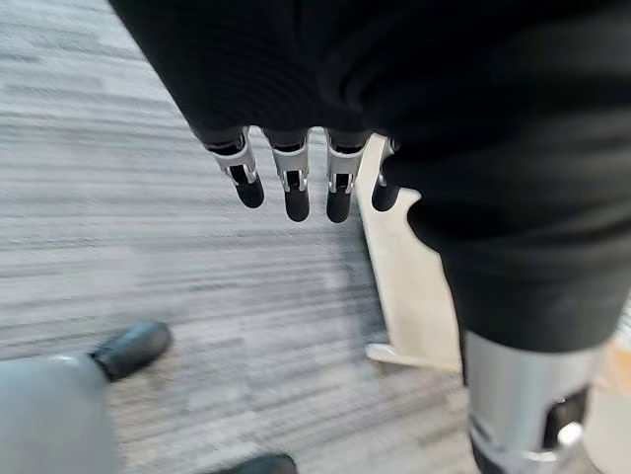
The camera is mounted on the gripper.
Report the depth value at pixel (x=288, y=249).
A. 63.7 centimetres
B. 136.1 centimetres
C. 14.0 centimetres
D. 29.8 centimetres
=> A. 63.7 centimetres
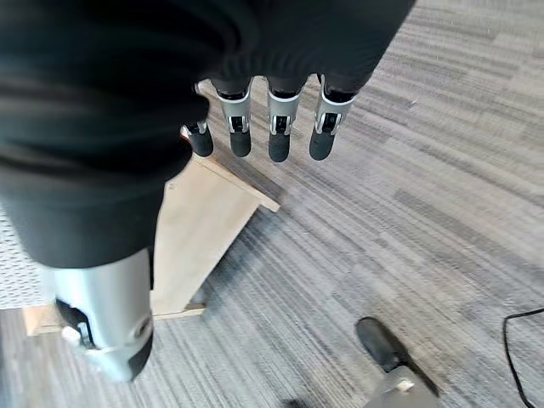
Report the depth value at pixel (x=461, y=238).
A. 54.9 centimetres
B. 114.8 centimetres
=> A. 54.9 centimetres
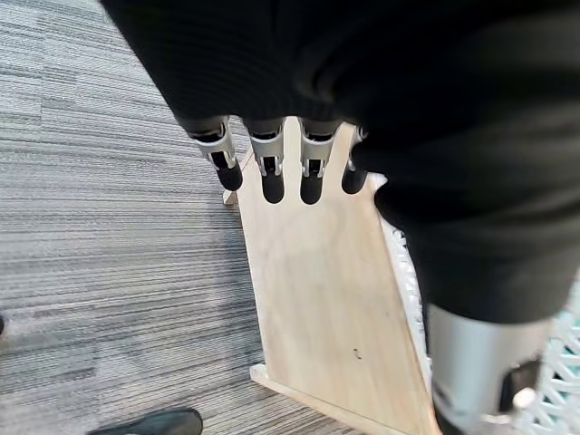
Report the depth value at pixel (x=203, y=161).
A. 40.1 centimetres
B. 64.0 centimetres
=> B. 64.0 centimetres
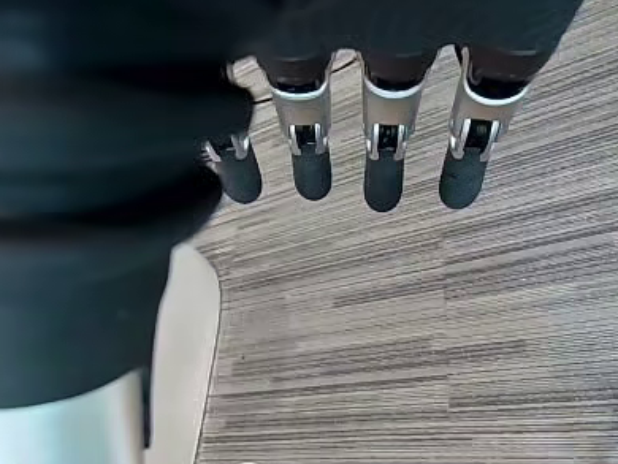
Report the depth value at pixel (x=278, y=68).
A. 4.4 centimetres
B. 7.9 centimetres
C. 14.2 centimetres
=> C. 14.2 centimetres
